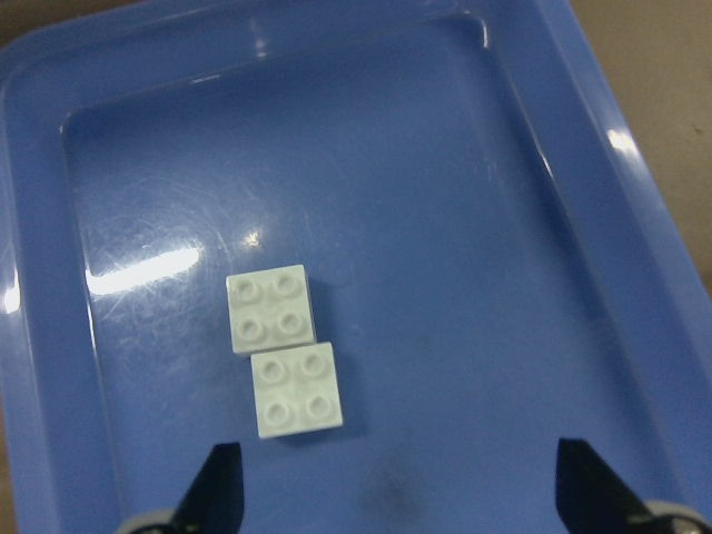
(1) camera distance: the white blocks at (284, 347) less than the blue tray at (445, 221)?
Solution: yes
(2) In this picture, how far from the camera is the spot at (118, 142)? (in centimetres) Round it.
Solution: Depth: 25 centimetres.
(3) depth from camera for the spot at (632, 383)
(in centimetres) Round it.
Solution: Estimated at 21 centimetres.
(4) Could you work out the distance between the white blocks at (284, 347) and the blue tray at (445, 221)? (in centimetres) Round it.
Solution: Close to 9 centimetres.
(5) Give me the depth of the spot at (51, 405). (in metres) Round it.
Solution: Looks like 0.19 metres.
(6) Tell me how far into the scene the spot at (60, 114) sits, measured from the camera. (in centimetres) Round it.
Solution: I'd estimate 25 centimetres.
